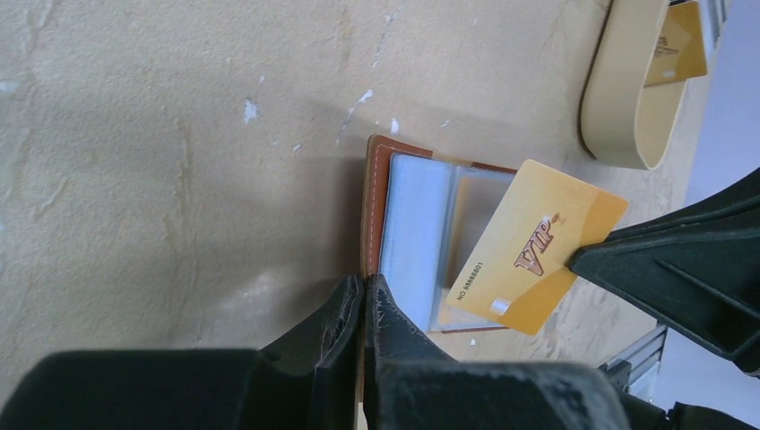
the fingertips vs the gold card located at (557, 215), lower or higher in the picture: lower
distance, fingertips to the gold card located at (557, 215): 97 millimetres
